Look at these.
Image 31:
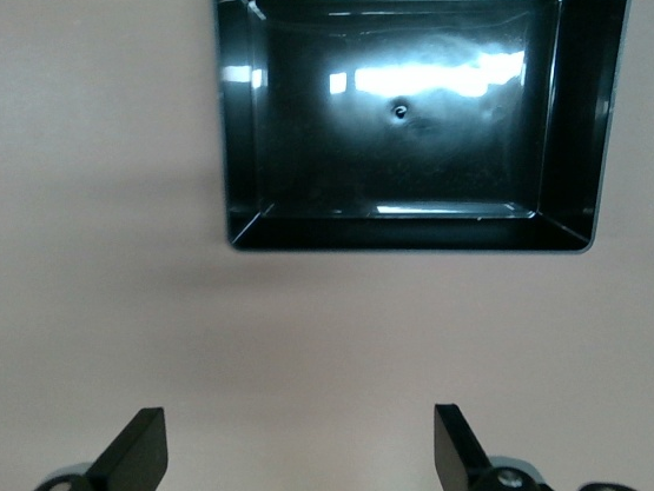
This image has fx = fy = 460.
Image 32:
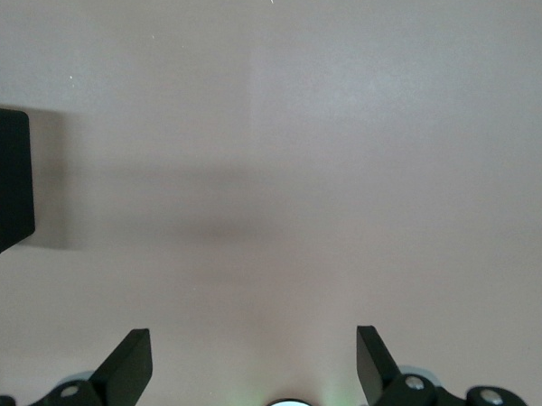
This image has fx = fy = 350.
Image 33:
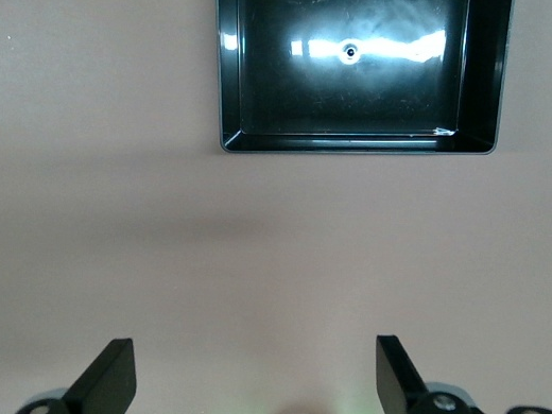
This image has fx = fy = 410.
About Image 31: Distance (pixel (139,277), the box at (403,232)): 0.31 metres
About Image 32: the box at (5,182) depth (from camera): 0.55 metres
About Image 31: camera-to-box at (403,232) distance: 0.46 metres
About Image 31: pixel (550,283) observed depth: 0.50 metres
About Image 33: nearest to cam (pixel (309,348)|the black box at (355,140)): the black box at (355,140)
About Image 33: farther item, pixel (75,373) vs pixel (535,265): pixel (75,373)
